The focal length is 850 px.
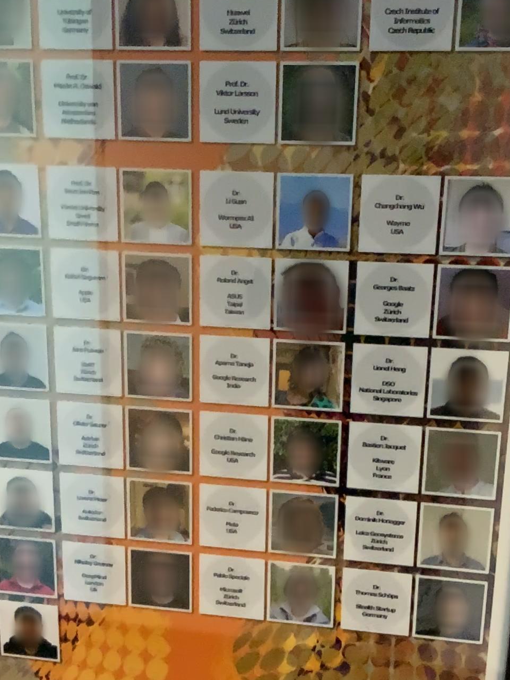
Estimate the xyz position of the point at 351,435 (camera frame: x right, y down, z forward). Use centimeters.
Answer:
(9, 9, 84)

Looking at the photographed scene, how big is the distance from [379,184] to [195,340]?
23 centimetres

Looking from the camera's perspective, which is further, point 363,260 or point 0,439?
point 0,439

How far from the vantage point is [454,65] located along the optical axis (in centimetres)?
75

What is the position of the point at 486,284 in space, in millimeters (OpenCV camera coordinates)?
(214, -51, 786)

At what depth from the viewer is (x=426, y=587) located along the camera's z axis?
2.84ft

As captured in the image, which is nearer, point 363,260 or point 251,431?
point 363,260

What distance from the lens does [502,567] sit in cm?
85

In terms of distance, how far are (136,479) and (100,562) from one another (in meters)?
0.11

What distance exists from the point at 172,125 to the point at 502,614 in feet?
1.93

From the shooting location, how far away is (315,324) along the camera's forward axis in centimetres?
82

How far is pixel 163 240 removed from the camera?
83 cm

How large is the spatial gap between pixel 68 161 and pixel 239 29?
0.67 ft

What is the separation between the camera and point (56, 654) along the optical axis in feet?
3.17

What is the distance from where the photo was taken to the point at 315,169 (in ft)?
2.58

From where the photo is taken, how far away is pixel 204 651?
0.93m

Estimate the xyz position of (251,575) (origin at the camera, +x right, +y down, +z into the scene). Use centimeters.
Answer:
(0, 25, 90)

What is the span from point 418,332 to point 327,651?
1.18 feet

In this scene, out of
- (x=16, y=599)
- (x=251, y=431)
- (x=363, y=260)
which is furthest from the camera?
(x=16, y=599)

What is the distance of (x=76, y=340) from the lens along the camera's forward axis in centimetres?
87

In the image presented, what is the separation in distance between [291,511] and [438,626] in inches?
7.6

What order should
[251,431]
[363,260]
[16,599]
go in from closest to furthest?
[363,260]
[251,431]
[16,599]
